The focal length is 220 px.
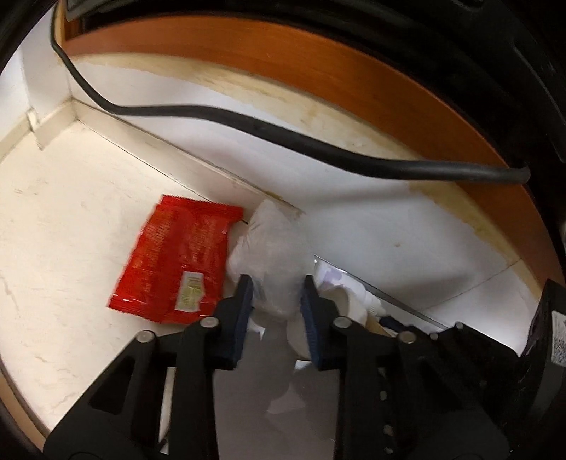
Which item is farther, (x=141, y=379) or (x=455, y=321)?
(x=455, y=321)

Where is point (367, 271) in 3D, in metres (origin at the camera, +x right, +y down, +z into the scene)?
(0.070, 0.037, 0.162)

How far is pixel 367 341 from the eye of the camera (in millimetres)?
63

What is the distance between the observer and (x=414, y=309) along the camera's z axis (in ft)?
0.538

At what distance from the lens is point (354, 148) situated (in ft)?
0.357

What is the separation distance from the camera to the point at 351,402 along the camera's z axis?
1.52 inches

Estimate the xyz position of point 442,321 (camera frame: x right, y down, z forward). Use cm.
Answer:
(16.2, 9.6, 15.6)

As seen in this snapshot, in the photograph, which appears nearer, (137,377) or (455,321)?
(137,377)

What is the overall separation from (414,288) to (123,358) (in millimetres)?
192

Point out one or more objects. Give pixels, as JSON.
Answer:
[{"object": "crumpled plastic bag", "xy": [272, 244]}]

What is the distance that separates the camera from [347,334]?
0.068m

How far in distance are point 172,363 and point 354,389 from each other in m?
0.061

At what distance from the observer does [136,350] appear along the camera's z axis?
5.2 centimetres

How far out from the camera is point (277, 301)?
0.117 m

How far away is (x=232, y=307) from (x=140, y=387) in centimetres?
5.3

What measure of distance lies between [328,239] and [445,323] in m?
0.158

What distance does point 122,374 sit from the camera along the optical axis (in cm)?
4.3
